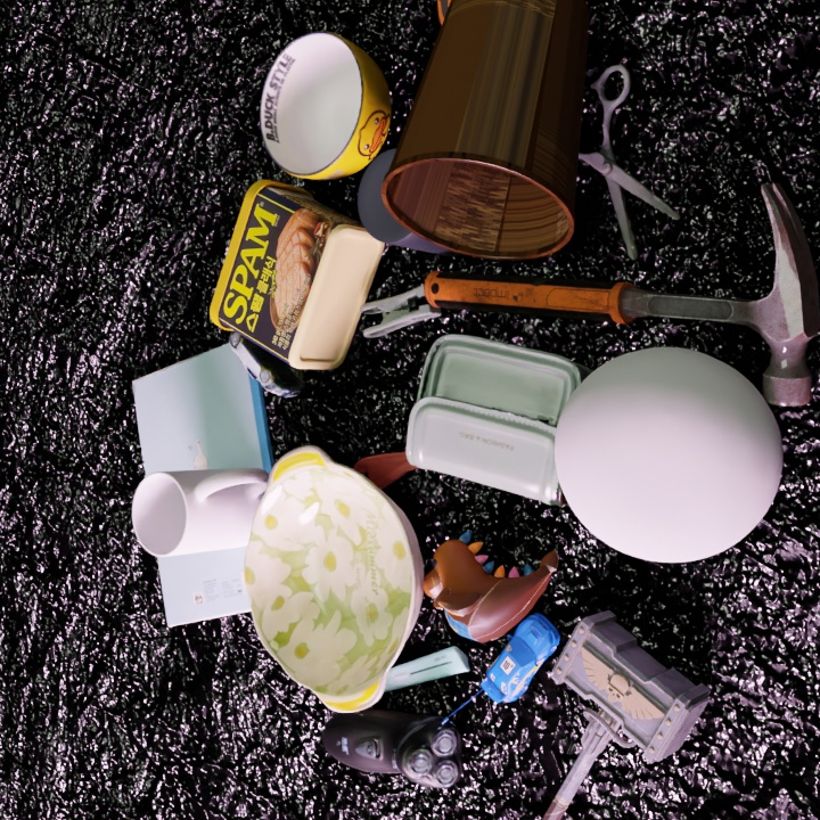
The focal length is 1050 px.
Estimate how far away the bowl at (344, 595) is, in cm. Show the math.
Edge pixels: (329, 457), (329, 709)
Actual size ≈ 21.1 cm
Apparent size = 709 - 457 = 252 px
Depth = focal length × actual size / apparent size = 1050 × 21.1 / 252 = 87.9 cm
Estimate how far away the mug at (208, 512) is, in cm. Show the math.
Edge pixels: (131, 511), (258, 505)
Actual size ≈ 11.2 cm
Apparent size = √((258 - 131)² + (511 - 505)²) = 127 px
Depth = focal length × actual size / apparent size = 1050 × 11.2 / 127 = 92.6 cm
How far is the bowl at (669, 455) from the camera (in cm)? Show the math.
Edge pixels: (554, 453), (783, 453)
Actual size ≈ 14.7 cm
Apparent size = 783 - 554 = 229 px
Depth = focal length × actual size / apparent size = 1050 × 14.7 / 229 = 67.4 cm
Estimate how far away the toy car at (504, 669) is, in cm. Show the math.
Edge pixels: (532, 614), (450, 719)
Actual size ≈ 10.0 cm
Apparent size = √((532 - 450)² + (719 - 614)²) = 133 px
Depth = focal length × actual size / apparent size = 1050 × 10.0 / 133 = 78.9 cm
